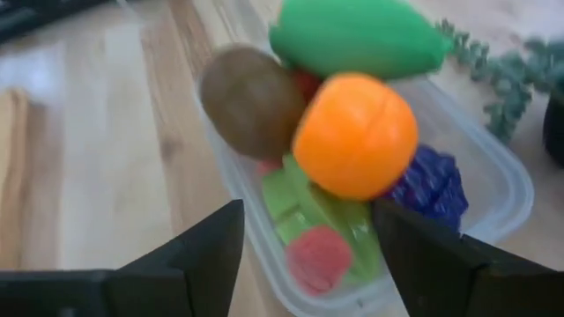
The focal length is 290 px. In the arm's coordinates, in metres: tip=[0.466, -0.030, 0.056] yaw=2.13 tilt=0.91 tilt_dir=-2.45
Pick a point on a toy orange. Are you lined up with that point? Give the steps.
Toy orange: at (355, 140)
Where the gripper would land if it went straight down: (314, 226)
Offset right in the picture ≈ 0.019 m
Offset up in the picture ≈ 0.021 m
Picture right, in the arm's axes = (cos(yaw), sin(yaw)) = (cos(2.13), sin(2.13)) = (-0.531, 0.848)
Picture up, in the arm's axes = (-sin(yaw), cos(yaw)) = (-0.848, -0.531)
Move = offset right × picture right + offset up × picture up = 0.019 × (-0.531, 0.848) + 0.021 × (-0.848, -0.531) = (-0.028, 0.005) m
New position = tip + move = (0.466, -0.030) + (-0.028, 0.005) = (0.438, -0.025) m
Length of the move = √((-0.028)² + 0.005²) = 0.028 m
Lined up (within 0.02 m)? 0.028 ≥ 0.02, so no
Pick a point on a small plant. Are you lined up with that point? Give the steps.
Small plant: at (515, 75)
Where the gripper would land if it went straight down: (314, 226)
Offset right in the picture ≈ 0.115 m
Offset up in the picture ≈ 0.082 m
Picture right, in the arm's axes = (cos(yaw), sin(yaw)) = (cos(2.13), sin(2.13)) = (-0.531, 0.848)
Picture up, in the arm's axes = (-sin(yaw), cos(yaw)) = (-0.848, -0.531)
Move = offset right × picture right + offset up × picture up = 0.115 × (-0.531, 0.848) + 0.082 × (-0.848, -0.531) = (-0.131, 0.054) m
New position = tip + move = (0.466, -0.030) + (-0.131, 0.054) = (0.335, 0.024) m
Length of the move = √((-0.131)² + 0.054²) = 0.142 m
Lined up (within 0.02 m)? 0.142 ≥ 0.02, so no
